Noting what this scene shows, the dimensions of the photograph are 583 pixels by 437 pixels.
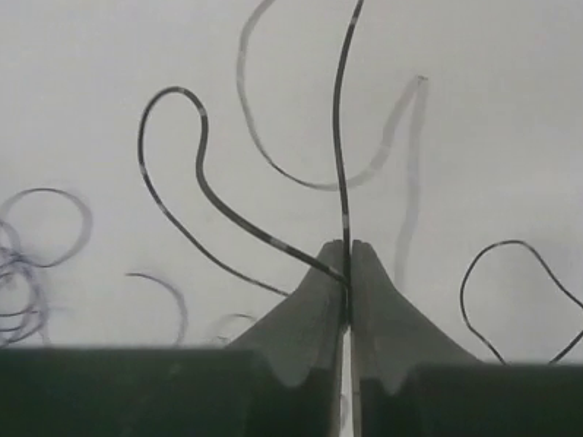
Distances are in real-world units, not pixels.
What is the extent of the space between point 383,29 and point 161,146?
0.700 ft

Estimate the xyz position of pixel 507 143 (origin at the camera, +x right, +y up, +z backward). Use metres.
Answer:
(0.152, 0.053, -0.389)

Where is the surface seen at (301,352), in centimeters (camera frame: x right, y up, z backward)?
(0.2, -1.8, -8.1)

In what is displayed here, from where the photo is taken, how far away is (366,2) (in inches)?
17.42

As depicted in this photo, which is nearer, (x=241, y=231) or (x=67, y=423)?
(x=67, y=423)

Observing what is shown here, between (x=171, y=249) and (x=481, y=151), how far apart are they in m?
0.263

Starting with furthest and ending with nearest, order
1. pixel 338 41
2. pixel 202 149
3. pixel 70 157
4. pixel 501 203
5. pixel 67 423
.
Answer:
pixel 70 157
pixel 202 149
pixel 338 41
pixel 501 203
pixel 67 423

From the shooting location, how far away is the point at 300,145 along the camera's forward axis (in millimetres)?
453

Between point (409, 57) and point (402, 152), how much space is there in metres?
0.073

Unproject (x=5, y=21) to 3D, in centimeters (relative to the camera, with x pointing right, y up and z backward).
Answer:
(-28.7, 20.0, -60.1)

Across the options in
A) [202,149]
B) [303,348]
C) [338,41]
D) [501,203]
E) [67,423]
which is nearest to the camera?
[67,423]

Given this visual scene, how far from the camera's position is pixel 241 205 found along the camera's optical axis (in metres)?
0.470

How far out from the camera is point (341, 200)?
43.5 cm

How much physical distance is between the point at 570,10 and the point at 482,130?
10.4 cm

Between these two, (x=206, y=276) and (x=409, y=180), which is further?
(x=206, y=276)

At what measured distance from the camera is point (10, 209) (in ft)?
1.866

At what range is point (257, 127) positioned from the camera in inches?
18.52

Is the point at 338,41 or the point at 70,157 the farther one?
the point at 70,157

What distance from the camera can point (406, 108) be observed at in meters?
0.421

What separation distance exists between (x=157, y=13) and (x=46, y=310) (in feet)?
0.929

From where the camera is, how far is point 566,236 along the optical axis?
1.208 ft

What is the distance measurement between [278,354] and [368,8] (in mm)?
410

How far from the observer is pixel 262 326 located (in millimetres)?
94
